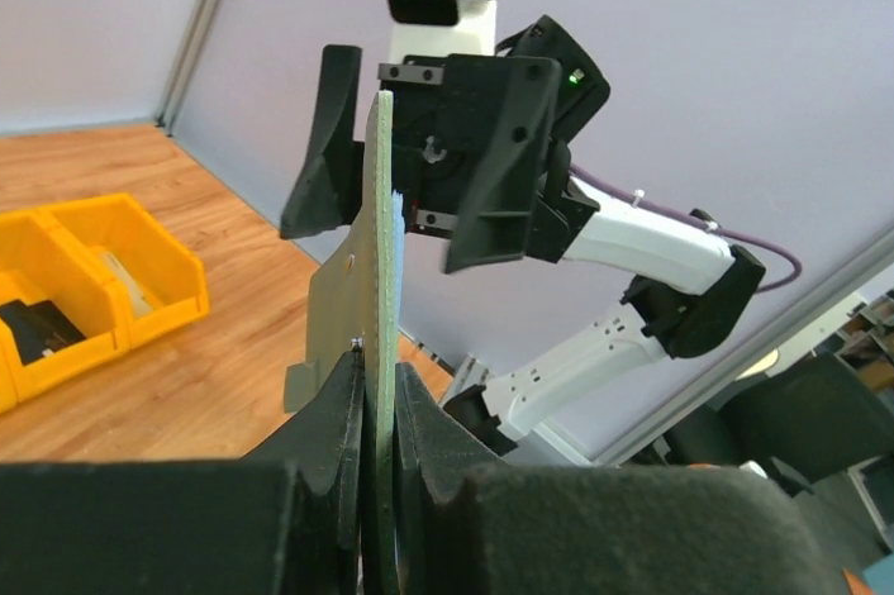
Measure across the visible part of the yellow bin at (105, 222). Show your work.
Actual size ≈ 18.5 cm
Edges: (95, 197), (181, 326)
Apparent size = √((181 - 95)² + (326 - 197)²) = 155 px
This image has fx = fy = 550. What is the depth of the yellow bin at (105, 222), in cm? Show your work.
Distance = focal length · actual size / apparent size = 550 · 18.5 / 155 = 65.6 cm
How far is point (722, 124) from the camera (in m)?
0.71
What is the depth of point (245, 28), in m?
0.93
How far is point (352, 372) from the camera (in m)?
0.12
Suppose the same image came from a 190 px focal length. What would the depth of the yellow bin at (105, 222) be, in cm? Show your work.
Distance = focal length · actual size / apparent size = 190 · 18.5 / 155 = 22.7 cm
